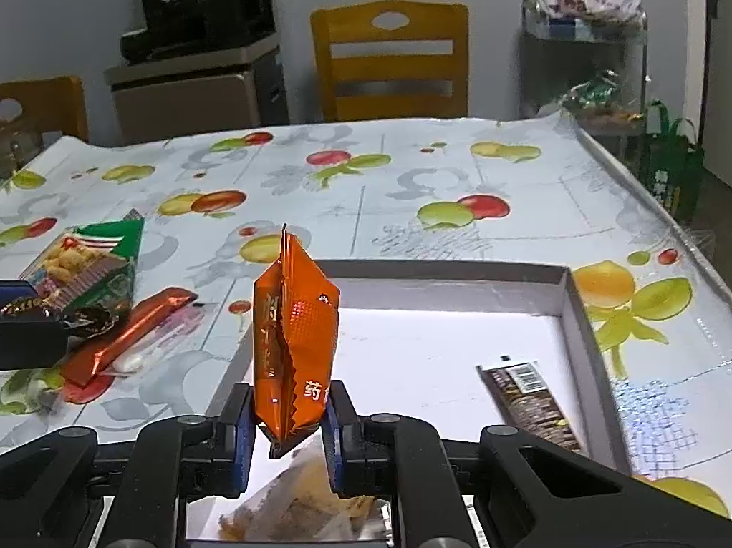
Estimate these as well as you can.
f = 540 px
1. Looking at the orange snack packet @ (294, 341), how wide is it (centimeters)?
1.9 centimeters
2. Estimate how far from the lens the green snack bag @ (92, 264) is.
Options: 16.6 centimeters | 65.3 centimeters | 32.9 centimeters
32.9 centimeters
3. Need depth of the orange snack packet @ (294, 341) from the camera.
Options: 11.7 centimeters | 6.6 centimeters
11.7 centimeters
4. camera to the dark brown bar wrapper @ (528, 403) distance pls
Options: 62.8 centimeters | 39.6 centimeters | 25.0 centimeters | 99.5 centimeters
25.0 centimeters
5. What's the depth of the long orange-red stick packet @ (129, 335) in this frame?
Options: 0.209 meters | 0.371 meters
0.371 meters
